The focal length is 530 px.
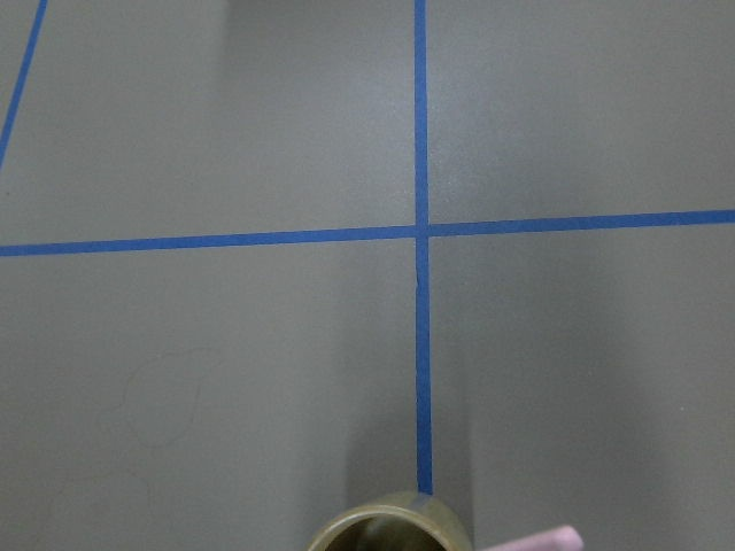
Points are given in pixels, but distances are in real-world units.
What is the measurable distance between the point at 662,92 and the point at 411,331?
268 mm

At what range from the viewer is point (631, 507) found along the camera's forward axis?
327mm

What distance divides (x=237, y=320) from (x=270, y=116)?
183 millimetres

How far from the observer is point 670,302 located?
360 mm

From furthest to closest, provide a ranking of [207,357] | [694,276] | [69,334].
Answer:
[69,334]
[207,357]
[694,276]

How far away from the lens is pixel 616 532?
1.063ft

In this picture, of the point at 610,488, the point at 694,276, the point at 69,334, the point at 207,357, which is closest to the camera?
the point at 610,488

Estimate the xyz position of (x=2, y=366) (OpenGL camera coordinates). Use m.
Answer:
(-0.299, -0.076, -0.433)

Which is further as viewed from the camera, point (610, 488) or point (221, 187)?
point (221, 187)

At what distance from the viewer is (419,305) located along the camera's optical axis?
0.389 metres

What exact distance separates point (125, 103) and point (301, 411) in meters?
0.335

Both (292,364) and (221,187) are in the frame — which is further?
(221,187)

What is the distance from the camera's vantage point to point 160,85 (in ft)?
1.630

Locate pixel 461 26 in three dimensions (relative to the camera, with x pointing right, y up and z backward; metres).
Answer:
(0.080, 0.214, -0.460)

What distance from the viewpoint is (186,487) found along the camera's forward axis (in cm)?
37.7

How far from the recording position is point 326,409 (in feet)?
1.237

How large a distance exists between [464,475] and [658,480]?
0.119 metres

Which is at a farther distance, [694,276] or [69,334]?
[69,334]

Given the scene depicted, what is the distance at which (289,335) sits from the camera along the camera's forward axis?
1.309 ft

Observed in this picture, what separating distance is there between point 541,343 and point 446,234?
105mm

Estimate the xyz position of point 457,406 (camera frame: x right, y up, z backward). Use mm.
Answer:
(61, -91, -363)

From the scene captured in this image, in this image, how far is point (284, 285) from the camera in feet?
1.353

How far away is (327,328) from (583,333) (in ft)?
0.592
